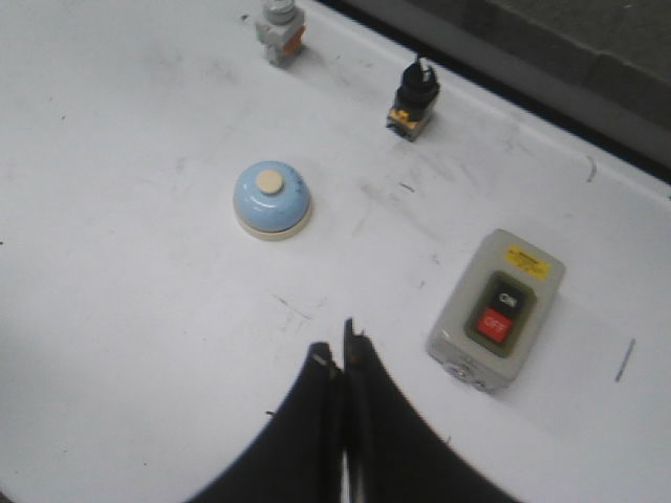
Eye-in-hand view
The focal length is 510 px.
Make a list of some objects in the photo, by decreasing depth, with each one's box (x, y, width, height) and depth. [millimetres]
- blue round push button: [234, 160, 77, 80], 385 mm
- gray switch box: [427, 229, 138, 163], 334 mm

